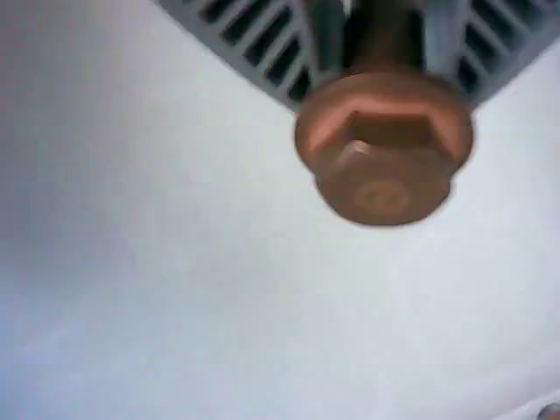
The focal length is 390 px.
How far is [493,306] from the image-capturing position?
264mm

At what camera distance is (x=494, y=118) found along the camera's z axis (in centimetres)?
29.8

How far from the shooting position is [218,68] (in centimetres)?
32.5

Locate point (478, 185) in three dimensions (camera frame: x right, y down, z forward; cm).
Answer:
(14.3, -1.7, 28.6)

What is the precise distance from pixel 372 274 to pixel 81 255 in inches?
8.37

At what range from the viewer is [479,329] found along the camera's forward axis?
26.2 cm

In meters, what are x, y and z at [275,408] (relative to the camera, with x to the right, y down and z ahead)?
(-0.003, 0.129, 0.258)

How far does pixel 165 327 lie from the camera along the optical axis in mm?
277

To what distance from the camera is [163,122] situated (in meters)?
0.319

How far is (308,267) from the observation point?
28.0 centimetres

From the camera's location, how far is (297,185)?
297mm

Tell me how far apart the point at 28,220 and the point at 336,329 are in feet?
0.803

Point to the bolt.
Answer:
[383, 157]

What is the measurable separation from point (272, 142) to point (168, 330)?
15.8cm

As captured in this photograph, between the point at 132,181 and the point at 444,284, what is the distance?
0.791ft
